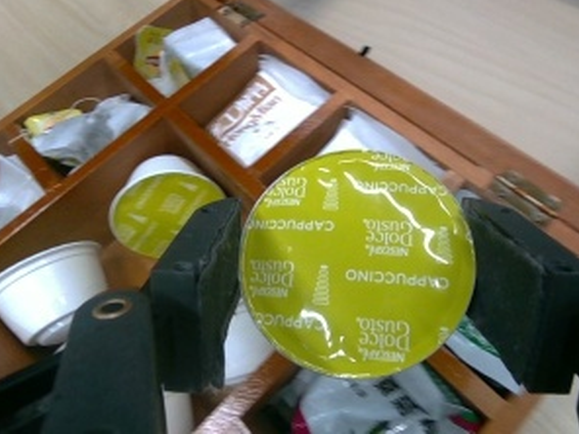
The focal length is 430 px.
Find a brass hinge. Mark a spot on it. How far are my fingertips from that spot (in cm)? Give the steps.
Where the fingertips would meet: at (345, 231), depth ≈ 11.2 cm
Brass hinge: at (515, 190), depth ≈ 16.1 cm
Ahead = object depth − fingertip depth = 16.1 − 11.2 = 4.9 cm
Right of the fingertips ≈ 6.9 cm
Down from the fingertips ≈ -1.2 cm
Distance = √(ahead² + right² + down²) = √(4.9² + 6.9² + (-1.2)²) = 8.5 cm
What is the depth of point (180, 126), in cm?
19.9
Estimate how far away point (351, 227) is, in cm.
8.3
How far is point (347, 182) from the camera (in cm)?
8.5
